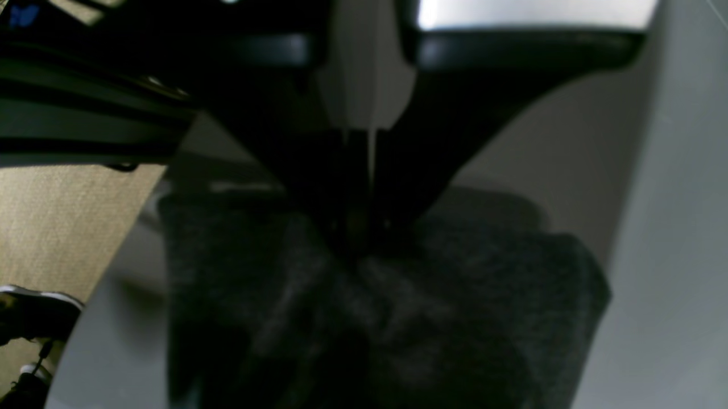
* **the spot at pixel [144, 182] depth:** 29.9 in
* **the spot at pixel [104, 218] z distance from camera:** 30.0 in
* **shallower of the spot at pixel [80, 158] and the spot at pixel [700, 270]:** the spot at pixel [700, 270]
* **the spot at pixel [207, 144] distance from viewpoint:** 4.5 in
